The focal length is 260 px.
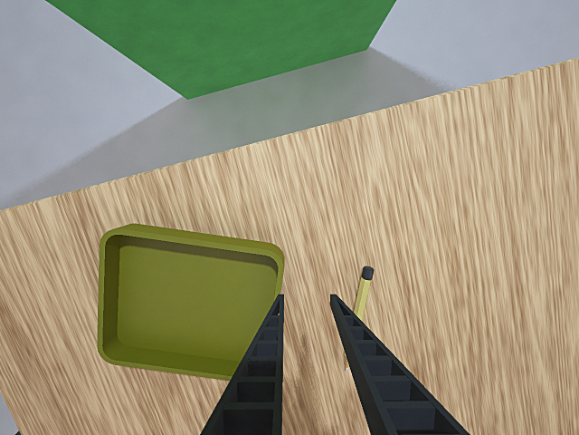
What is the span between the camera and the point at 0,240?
222 mm

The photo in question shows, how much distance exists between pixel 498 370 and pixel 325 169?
24.0 cm

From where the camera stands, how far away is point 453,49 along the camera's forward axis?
3.204ft

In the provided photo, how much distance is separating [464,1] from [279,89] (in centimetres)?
74.0

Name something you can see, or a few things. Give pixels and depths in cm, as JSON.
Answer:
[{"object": "tray", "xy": [183, 298], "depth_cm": 22.5}, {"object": "pencil", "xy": [362, 295], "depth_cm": 21.7}]

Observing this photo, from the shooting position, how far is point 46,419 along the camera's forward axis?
0.251m

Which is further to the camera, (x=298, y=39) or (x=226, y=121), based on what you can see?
(x=226, y=121)

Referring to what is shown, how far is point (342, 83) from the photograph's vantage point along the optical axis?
100.1 centimetres

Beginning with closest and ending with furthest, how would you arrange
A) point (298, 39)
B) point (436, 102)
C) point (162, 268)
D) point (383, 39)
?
1. point (436, 102)
2. point (162, 268)
3. point (298, 39)
4. point (383, 39)

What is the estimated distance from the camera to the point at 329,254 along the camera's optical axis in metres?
0.220

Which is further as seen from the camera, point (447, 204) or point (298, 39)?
point (298, 39)

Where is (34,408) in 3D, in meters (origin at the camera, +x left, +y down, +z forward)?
(0.243, 0.182, 0.249)

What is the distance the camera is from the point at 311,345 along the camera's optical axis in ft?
0.770

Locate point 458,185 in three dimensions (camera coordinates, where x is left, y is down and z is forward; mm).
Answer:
(-135, -26, 209)

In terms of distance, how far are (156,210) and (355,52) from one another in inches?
40.72

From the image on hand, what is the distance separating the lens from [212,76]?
0.872 metres

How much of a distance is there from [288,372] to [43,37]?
1449mm

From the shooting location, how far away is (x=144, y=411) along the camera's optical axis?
248 mm
